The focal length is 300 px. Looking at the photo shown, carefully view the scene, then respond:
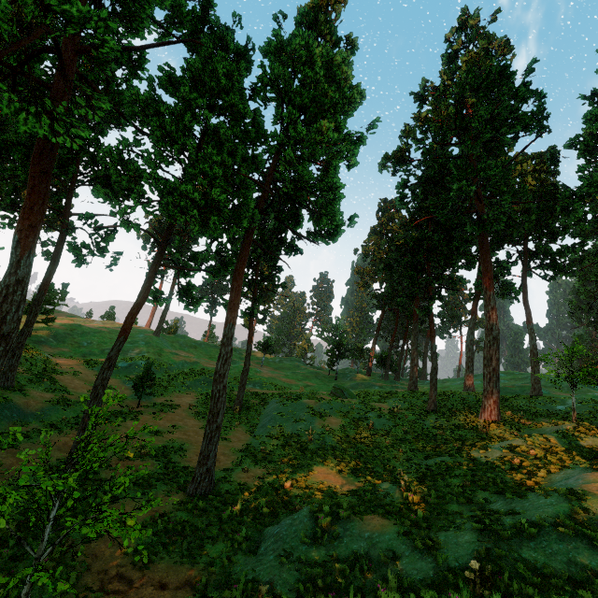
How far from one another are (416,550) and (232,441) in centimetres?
1474

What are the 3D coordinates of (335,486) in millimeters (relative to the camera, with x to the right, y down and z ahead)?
(1768, 8973, 14320)

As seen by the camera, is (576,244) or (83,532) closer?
(83,532)

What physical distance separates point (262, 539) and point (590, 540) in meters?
9.25

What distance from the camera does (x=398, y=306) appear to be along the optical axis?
1048 inches

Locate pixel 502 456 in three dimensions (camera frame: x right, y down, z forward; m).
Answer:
(10.28, 7.96, 15.12)

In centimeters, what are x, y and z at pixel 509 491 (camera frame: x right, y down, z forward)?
(779, 710, 1105)

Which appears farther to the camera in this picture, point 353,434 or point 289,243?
point 289,243

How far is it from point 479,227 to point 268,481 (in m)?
23.7

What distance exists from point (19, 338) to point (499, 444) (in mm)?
29560

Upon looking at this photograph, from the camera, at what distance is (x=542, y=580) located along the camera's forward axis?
6695mm

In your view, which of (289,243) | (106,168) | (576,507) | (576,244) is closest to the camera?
(576,507)

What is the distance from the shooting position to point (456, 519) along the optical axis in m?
9.82

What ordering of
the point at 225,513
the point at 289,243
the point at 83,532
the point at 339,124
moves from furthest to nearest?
the point at 289,243
the point at 339,124
the point at 225,513
the point at 83,532

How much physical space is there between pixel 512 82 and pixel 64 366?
45.1 metres

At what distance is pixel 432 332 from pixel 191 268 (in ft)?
73.0

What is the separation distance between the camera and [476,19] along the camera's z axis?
2970 cm

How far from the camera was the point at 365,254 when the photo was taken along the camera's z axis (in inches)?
2234

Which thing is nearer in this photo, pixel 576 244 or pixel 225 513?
pixel 225 513

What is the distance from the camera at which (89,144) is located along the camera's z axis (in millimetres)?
18156

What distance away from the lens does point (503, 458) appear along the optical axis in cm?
1486

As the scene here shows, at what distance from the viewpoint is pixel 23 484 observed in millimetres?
5184

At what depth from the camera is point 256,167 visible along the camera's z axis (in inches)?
661
